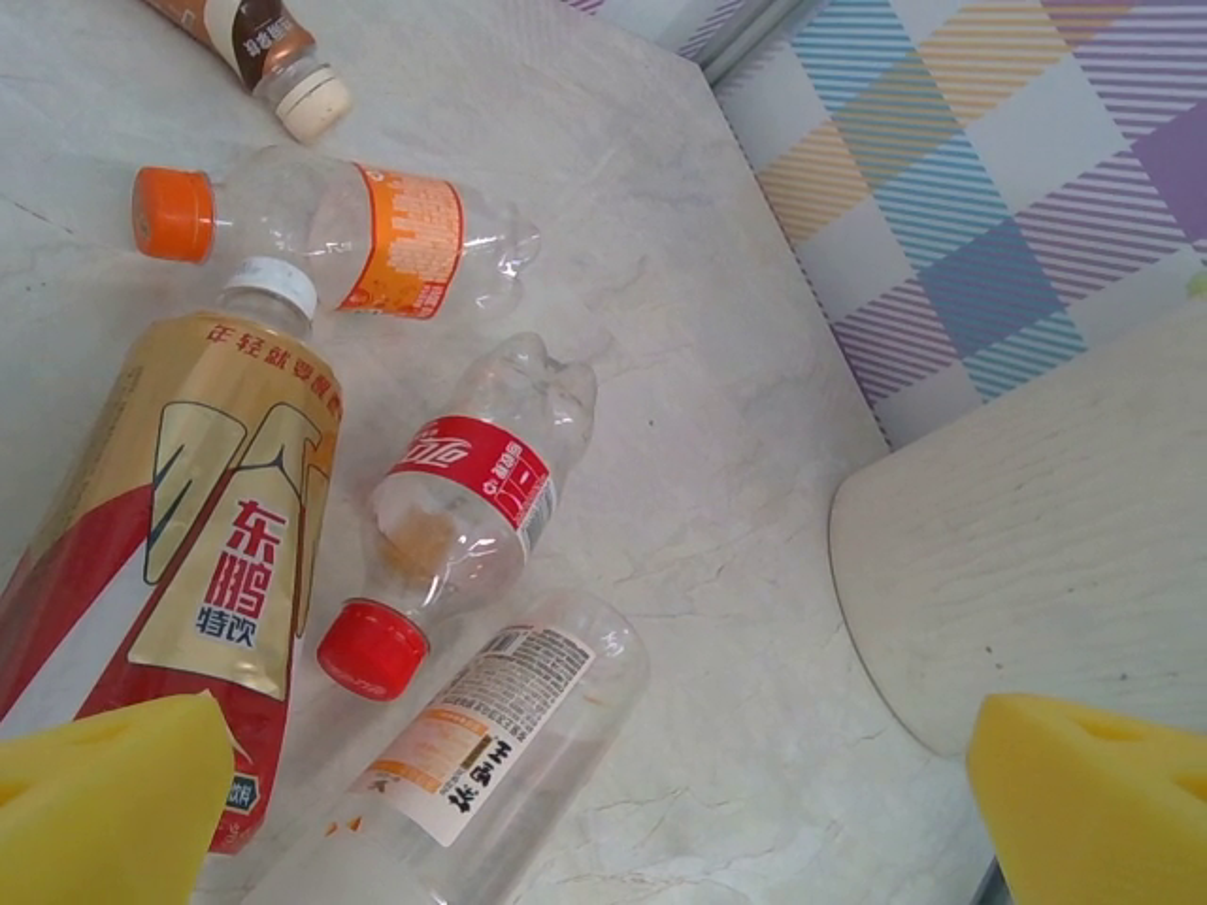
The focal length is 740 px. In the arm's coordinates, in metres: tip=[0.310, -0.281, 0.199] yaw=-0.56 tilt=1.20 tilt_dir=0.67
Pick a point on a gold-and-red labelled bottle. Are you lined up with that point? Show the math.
Gold-and-red labelled bottle: pixel (161, 583)
Going straight down, the gripper lands at: (243, 844)
Error right in the image ≈ -0.037 m
Error up in the image ≈ 0.049 m
Image right, in the arm's axes = (cos(yaw), sin(yaw)) = (cos(-0.56), sin(-0.56)) = (0.847, -0.531)
Image up, in the arm's axes = (-sin(yaw), cos(yaw)) = (0.531, 0.847)
Move = error right · image right + error up · image up = -0.037 · (0.847, -0.531) + 0.049 · (0.531, 0.847) = (-0.005, 0.061) m
New position = tip + move = (0.310, -0.281) + (-0.005, 0.061) = (0.305, -0.220) m
Length of the move = √((-0.005)² + 0.061²) = 0.061 m
Lined up (within 0.02 m)? 0.061 ≥ 0.02, so no
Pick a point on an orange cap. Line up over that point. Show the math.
Orange cap: pixel (174, 198)
Going straight down, the gripper lands at: (243, 844)
Error right in the image ≈ -0.070 m
Error up in the image ≈ 0.183 m
Image right, in the arm's axes = (cos(yaw), sin(yaw)) = (cos(-0.56), sin(-0.56)) = (0.847, -0.531)
Image up, in the arm's axes = (-sin(yaw), cos(yaw)) = (0.531, 0.847)
Move = error right · image right + error up · image up = -0.070 · (0.847, -0.531) + 0.183 · (0.531, 0.847) = (0.038, 0.192) m
New position = tip + move = (0.310, -0.281) + (0.038, 0.192) = (0.348, -0.089) m
Length of the move = √(0.038² + 0.192²) = 0.196 m
Already lined up (within 0.02 m)? 0.196 ≥ 0.02, so no
